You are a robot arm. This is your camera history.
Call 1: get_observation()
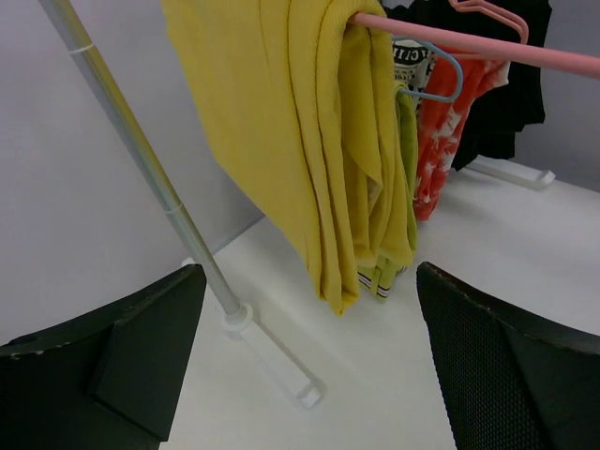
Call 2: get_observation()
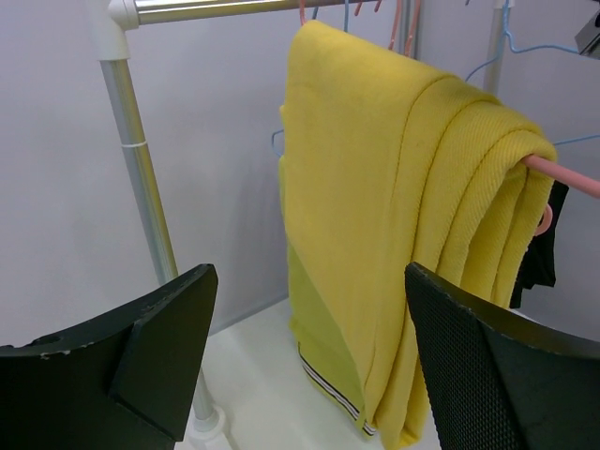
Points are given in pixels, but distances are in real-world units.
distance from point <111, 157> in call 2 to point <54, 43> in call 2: 5.8 inches
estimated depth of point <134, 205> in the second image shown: 21.7 inches
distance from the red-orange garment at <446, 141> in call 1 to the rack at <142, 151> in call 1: 14.0 inches
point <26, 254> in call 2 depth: 19.4 inches
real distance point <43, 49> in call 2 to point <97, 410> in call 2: 19.9 inches
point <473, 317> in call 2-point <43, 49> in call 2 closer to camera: Point <473, 317> in call 2
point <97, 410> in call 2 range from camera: 2.8 inches
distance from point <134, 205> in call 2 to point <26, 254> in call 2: 5.9 inches
